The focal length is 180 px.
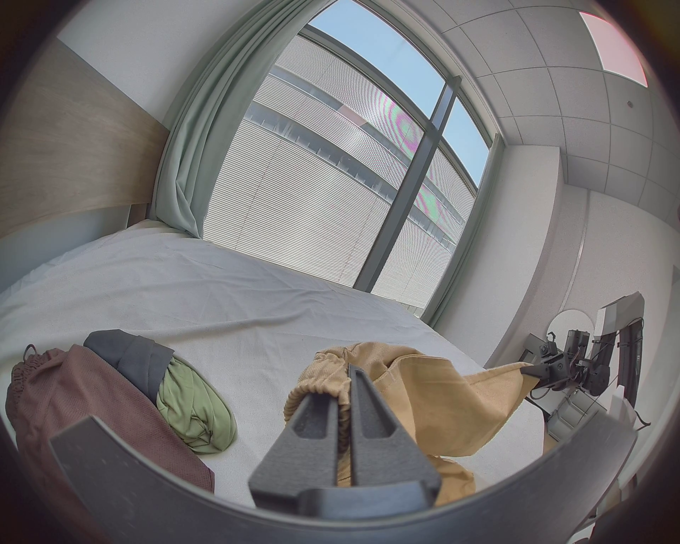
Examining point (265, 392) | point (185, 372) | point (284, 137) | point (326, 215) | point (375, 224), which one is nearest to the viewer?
point (185, 372)

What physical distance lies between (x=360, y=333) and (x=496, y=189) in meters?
2.43

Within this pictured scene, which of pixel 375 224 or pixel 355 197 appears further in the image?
pixel 375 224

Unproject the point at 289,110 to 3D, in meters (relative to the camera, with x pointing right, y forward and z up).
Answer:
(-0.306, 0.874, 0.997)

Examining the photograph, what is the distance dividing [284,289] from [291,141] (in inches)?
35.43

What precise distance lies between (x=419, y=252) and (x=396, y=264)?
1.022ft

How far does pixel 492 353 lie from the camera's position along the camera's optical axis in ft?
4.59

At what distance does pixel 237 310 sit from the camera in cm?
47.4

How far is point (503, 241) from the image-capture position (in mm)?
1553

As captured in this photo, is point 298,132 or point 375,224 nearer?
point 298,132

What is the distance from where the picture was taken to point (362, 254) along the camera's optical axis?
5.021 feet

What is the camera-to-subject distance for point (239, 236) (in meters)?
1.02

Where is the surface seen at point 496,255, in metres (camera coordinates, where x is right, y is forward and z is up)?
(1.693, 1.596, 0.188)

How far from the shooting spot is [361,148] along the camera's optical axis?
3.891 feet

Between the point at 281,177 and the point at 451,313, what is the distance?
2.10m

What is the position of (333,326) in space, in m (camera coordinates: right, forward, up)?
(-0.024, 0.670, -0.202)

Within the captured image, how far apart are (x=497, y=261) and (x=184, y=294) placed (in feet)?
7.93

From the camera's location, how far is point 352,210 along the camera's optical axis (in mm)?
1338

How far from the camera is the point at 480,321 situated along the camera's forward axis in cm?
158.2

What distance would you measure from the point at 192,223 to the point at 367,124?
134.5cm

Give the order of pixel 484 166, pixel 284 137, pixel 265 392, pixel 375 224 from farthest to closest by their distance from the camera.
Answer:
pixel 484 166
pixel 375 224
pixel 284 137
pixel 265 392

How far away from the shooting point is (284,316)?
0.57m

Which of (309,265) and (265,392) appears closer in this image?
(265,392)
